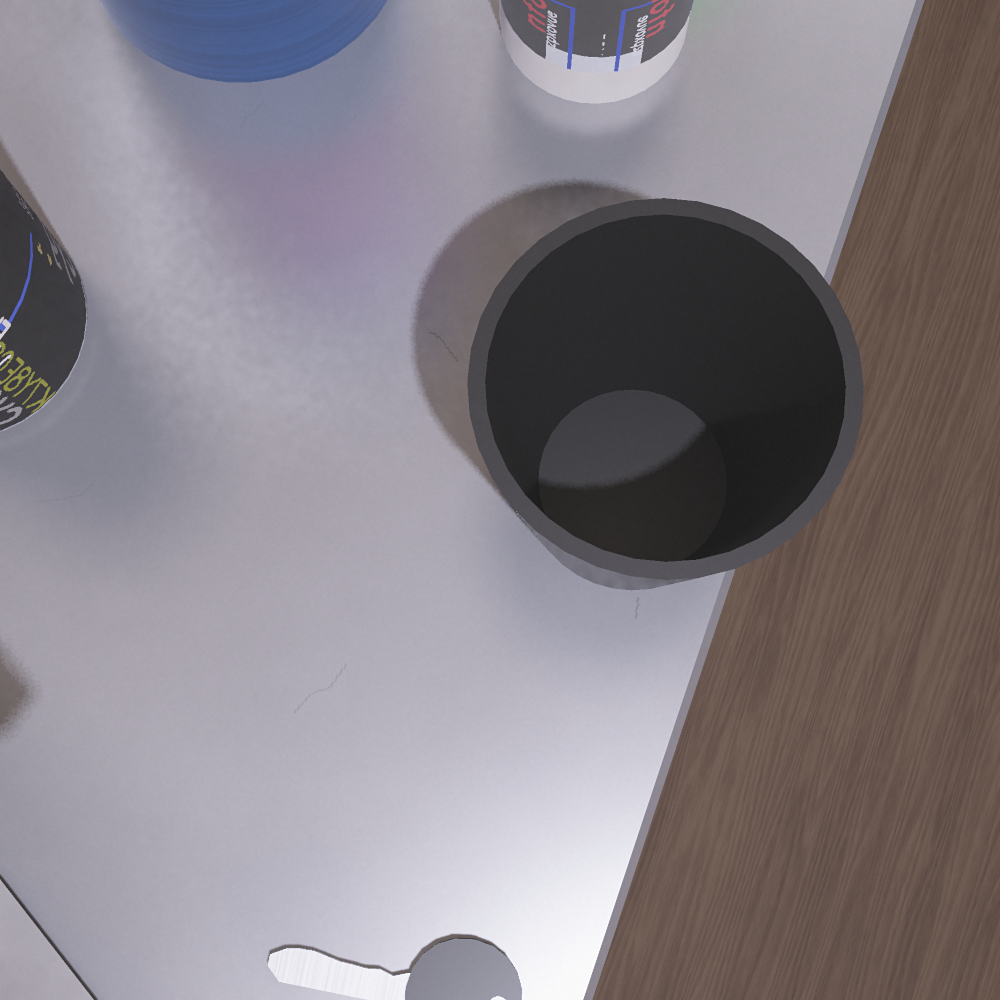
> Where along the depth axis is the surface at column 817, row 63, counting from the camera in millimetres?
358 millimetres
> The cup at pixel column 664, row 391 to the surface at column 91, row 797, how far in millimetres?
149 millimetres
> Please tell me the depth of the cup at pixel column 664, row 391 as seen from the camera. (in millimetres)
336 millimetres
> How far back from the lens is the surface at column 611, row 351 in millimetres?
318 millimetres
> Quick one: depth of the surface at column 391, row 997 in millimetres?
314 millimetres
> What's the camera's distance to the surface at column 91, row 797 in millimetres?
326 millimetres
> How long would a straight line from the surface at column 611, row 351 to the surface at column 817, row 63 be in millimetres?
95 millimetres
